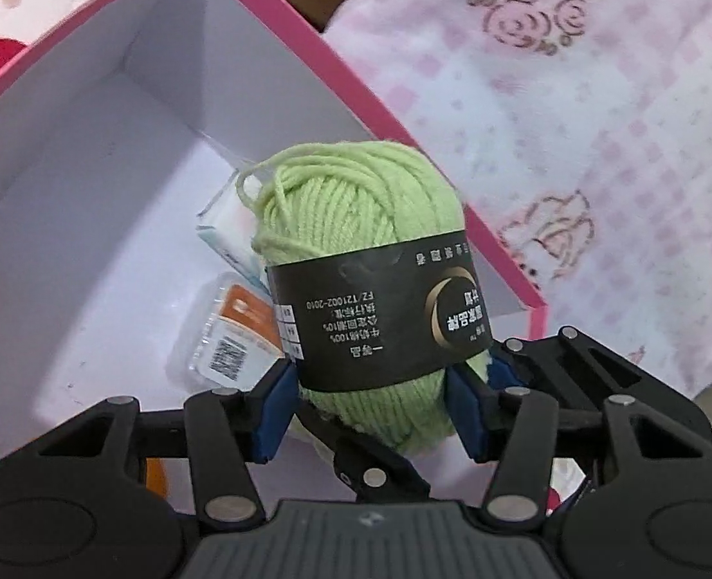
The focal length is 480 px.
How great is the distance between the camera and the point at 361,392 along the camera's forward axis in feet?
0.481

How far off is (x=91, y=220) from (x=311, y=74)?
0.127 m

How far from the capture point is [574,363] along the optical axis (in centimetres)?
18.2

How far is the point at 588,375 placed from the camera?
0.175 meters

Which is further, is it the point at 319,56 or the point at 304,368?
the point at 319,56

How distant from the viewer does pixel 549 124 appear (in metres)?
0.271

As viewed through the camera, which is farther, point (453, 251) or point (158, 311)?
point (158, 311)

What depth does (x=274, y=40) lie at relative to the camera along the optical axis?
0.623 feet

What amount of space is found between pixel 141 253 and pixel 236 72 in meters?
0.101

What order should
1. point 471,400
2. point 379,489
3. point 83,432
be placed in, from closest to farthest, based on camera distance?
point 83,432 < point 471,400 < point 379,489

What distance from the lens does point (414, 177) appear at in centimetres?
15.0

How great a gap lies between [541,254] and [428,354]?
0.712 feet

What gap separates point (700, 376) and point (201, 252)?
22.25 inches

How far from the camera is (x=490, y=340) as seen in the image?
0.166 meters

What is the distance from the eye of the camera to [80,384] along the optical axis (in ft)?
0.624

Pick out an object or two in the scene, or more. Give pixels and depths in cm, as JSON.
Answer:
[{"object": "open pink box", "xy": [42, 47], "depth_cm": 10.4}, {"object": "pink checked pillow", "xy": [588, 118], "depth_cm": 26.8}, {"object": "orange-labelled packet", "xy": [241, 337], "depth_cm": 22.1}, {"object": "small white carton", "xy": [228, 240], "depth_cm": 24.3}]

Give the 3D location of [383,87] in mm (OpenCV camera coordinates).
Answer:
(14, -111, 247)

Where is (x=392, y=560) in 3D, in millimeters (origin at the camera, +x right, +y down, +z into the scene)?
(4, 34, 53)
